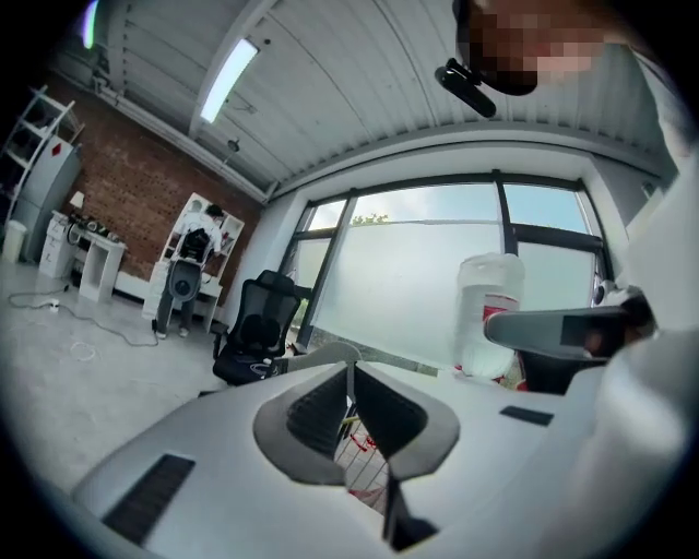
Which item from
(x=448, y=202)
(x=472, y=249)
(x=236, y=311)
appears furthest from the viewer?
(x=236, y=311)

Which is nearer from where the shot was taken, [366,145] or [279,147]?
[366,145]

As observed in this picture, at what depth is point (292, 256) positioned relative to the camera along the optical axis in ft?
7.605

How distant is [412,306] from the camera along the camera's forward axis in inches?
47.86

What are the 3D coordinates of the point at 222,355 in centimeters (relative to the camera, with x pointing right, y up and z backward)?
(-76.0, -44.8, -80.3)

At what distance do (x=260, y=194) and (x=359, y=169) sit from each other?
1.867 meters

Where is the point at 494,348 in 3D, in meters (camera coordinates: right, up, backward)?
(0.459, -0.213, -0.397)

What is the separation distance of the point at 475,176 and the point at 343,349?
1847 mm

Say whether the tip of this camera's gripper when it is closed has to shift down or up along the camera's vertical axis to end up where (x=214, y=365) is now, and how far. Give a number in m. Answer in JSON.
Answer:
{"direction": "down", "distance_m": 0.404}

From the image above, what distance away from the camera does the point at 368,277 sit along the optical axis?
1.515m

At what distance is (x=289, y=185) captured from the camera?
91.25 inches

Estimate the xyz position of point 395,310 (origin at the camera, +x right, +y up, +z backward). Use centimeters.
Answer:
(38.1, -23.6, -127.9)

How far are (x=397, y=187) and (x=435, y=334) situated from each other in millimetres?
1526

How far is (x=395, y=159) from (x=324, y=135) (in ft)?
2.921

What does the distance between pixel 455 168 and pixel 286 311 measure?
200.5 cm

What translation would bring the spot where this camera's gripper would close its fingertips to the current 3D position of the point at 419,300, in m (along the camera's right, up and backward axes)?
(0.539, -0.096, -1.086)

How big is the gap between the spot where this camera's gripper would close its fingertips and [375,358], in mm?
1279

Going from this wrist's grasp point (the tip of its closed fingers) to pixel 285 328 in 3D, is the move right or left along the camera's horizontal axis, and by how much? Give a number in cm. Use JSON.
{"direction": "left", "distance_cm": 52.1}

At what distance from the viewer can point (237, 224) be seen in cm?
236.8

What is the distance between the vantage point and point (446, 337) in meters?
1.008

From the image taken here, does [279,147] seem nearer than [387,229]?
No

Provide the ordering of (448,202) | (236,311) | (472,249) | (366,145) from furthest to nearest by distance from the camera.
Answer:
(236,311)
(366,145)
(448,202)
(472,249)

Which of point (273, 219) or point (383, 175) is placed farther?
point (273, 219)

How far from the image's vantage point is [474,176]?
115.4 centimetres

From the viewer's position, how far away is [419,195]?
4.857 feet

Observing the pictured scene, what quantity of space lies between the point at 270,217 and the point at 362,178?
166.1 cm

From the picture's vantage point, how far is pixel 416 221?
55.60 inches
